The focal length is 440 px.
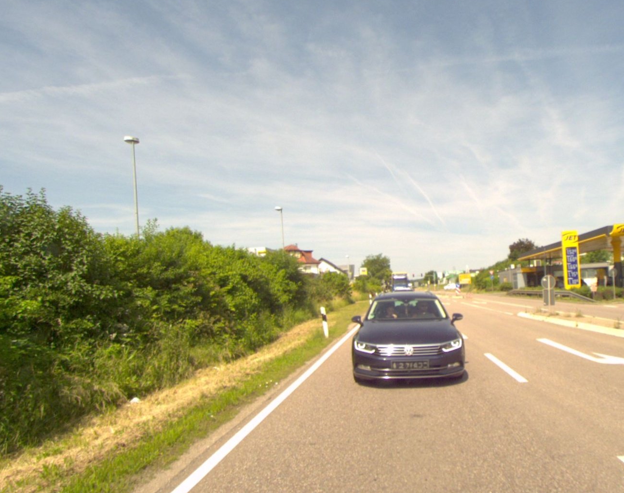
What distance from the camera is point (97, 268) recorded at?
31.9 feet

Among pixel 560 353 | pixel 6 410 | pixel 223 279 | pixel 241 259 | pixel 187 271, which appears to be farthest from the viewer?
pixel 241 259

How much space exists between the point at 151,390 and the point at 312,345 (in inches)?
186

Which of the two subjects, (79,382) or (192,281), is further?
(192,281)

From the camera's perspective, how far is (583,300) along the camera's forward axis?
89.3ft

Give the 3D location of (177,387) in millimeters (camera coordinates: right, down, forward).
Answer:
(-2768, 3074, 10041)

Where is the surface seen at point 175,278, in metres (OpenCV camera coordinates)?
(-3.49, 0.92, 12.90)

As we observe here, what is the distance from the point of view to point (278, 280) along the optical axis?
23346 mm

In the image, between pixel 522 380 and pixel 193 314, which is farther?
pixel 193 314

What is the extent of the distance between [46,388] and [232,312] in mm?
6002

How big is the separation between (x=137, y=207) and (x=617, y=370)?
2125 centimetres

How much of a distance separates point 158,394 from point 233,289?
6449 millimetres

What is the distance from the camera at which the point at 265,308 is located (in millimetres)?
19103

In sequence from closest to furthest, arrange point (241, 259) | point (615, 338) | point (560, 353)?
point (560, 353)
point (615, 338)
point (241, 259)

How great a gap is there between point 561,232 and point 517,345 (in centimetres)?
3078

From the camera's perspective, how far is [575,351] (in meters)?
9.14

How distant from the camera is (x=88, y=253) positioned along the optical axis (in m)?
9.82

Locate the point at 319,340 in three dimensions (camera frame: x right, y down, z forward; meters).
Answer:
(0.33, 2.91, 13.51)

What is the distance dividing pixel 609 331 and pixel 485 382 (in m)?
7.00

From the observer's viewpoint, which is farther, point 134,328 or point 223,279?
point 223,279

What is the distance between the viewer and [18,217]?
10.1 m

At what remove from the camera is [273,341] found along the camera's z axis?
55.4ft

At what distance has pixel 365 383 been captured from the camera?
20.9ft
